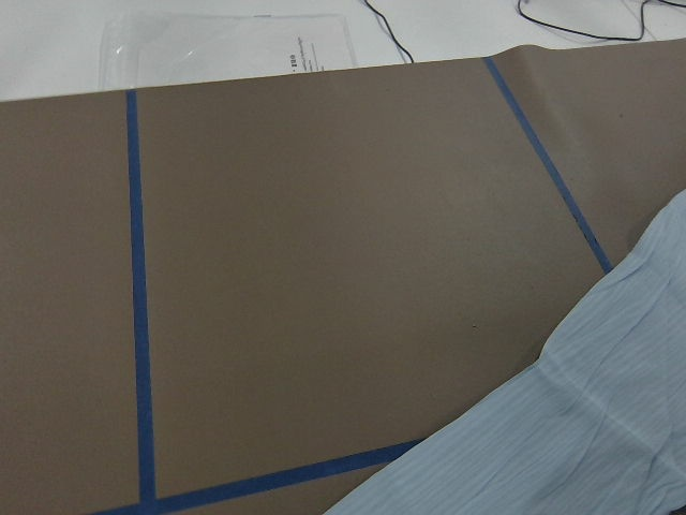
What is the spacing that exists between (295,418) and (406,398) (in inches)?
3.32

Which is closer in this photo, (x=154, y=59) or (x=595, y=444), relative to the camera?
(x=595, y=444)

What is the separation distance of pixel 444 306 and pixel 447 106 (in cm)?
24.1

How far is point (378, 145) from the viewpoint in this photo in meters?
0.503

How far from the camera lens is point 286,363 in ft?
1.246

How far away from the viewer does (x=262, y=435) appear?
1.155ft

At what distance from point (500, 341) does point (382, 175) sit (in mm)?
190

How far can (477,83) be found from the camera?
0.565 meters

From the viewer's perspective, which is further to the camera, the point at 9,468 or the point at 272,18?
the point at 272,18

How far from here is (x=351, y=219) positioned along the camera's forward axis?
453 millimetres

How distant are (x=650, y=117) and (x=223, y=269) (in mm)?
501

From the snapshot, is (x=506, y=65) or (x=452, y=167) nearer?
(x=452, y=167)

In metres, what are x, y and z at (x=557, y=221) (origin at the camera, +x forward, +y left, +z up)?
(0.474, -0.204, 0.037)

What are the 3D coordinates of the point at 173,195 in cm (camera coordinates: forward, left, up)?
(44.8, 15.3, 5.8)

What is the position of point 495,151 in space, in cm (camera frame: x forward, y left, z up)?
(51.4, -15.7, 11.2)

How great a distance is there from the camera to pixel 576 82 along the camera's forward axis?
58.3cm

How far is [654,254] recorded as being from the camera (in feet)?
1.507

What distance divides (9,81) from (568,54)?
2.317ft

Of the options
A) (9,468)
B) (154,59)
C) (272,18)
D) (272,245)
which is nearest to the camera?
(9,468)

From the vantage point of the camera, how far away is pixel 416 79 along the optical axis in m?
0.558

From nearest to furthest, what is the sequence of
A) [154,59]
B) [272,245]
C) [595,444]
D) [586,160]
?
[595,444], [272,245], [586,160], [154,59]

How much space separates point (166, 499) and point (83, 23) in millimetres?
674

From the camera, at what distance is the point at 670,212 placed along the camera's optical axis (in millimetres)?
488
